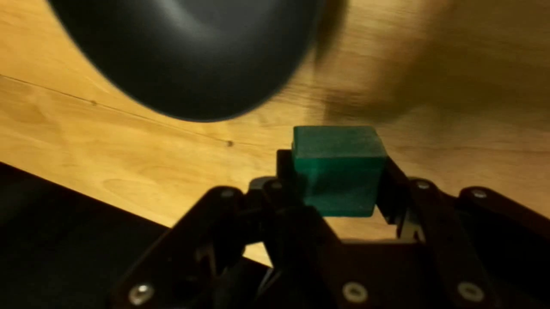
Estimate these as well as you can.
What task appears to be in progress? Picking up or placing a block.
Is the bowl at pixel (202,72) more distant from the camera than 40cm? nope
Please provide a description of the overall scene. A dark gripper holds a green block above a light wooden surface. A dark bowl, partly outside the frame, rests on the surface near the top of the view. The area beyond the edge of the surface, at the lower left, is very dark.
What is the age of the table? The photograph does not reveal its age.
